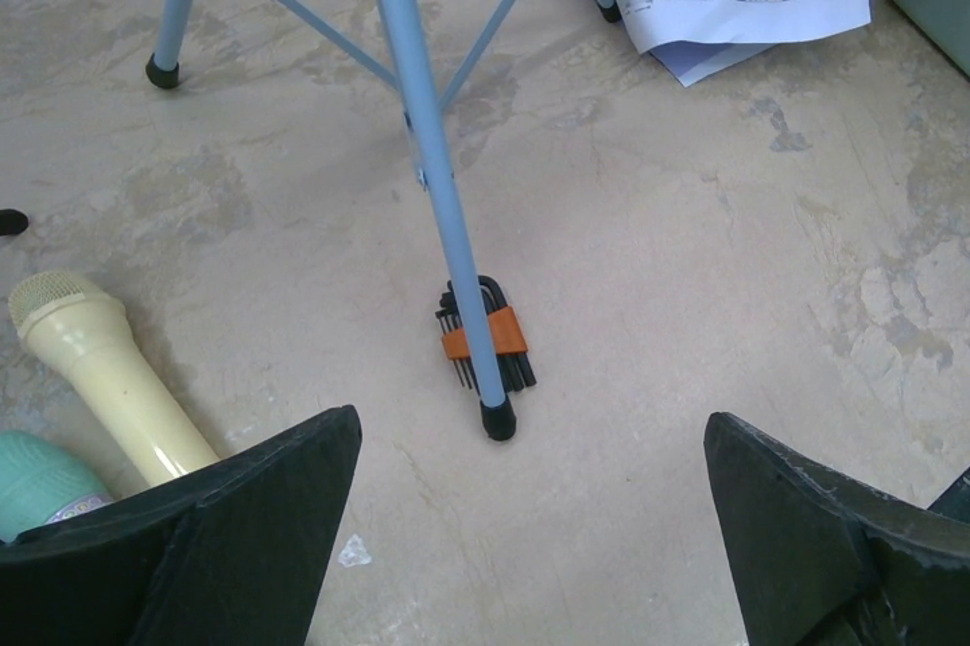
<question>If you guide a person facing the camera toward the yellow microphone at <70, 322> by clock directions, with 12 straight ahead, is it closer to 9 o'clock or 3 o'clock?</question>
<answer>3 o'clock</answer>
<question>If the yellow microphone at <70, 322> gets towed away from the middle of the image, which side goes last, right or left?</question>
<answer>Right</answer>
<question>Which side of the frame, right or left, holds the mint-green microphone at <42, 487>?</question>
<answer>Left</answer>
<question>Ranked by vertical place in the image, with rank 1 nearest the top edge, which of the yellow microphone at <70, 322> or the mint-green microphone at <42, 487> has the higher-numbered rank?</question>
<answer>The mint-green microphone</answer>
